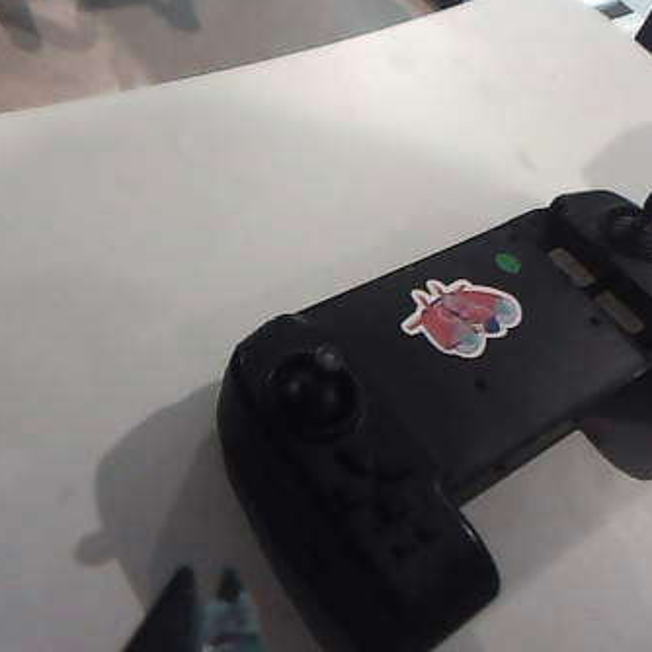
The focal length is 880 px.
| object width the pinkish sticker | 0.036 meters |
